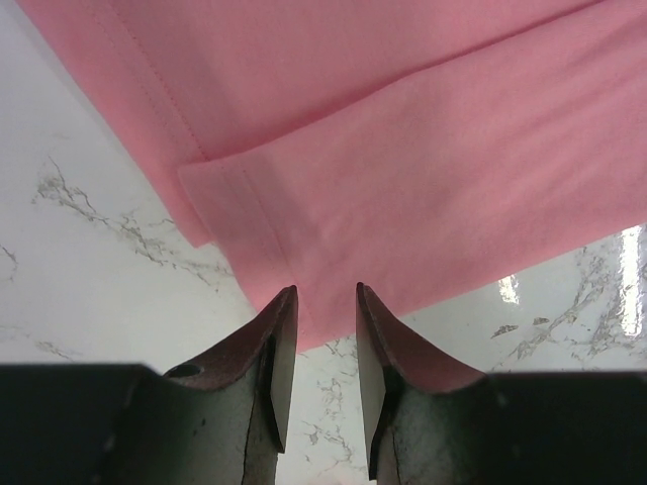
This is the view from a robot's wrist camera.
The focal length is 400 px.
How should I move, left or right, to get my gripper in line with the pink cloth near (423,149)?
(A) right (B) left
A
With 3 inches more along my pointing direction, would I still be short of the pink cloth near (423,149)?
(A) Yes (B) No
B
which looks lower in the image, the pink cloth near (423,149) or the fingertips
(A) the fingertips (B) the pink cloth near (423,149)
A
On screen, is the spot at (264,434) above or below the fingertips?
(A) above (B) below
B
